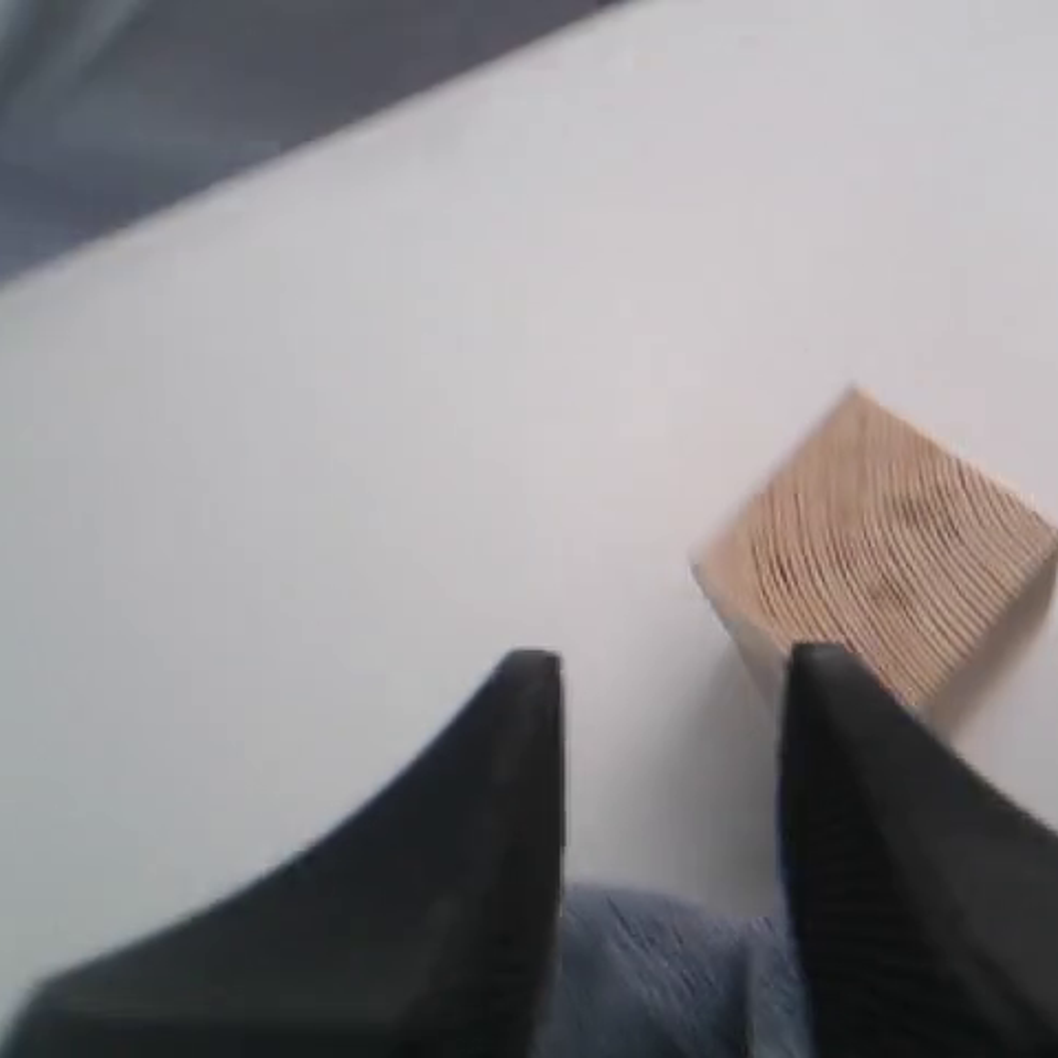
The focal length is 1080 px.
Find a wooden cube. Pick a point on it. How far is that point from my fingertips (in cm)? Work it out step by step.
Where the fingertips would meet: pixel (678, 769), depth ≈ 12.0 cm
Wooden cube: pixel (889, 563), depth ≈ 32.0 cm
Forward = object depth − fingertip depth = 32.0 − 12.0 = 20.0 cm
Right of the fingertips ≈ 6.5 cm
Down from the fingertips ≈ -0.7 cm
Straight-line distance = √(forward² + right² + down²) = √(20.0² + 6.5² + (-0.7)²) = 21.0 cm
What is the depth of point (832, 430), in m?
0.342
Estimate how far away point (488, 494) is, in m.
0.473
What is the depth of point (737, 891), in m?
0.377
